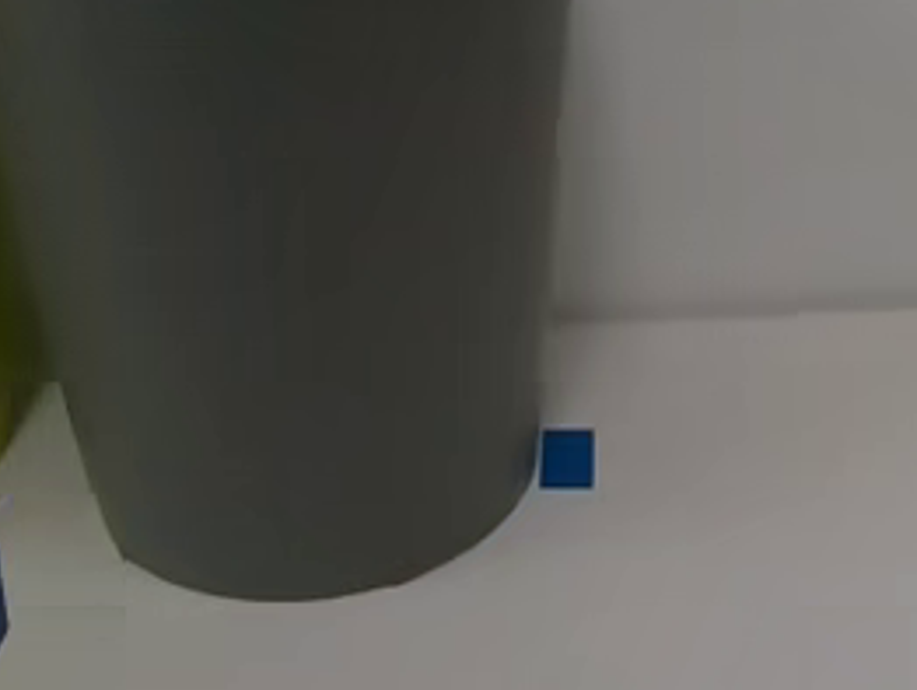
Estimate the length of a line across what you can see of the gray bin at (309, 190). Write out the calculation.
Actual size: about 16.6 cm
Opposite edges: (1, 192), (554, 192)
Apparent size = 554 - 1 = 553 px
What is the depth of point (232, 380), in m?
0.394
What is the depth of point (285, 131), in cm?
35.9
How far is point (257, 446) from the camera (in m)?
0.404
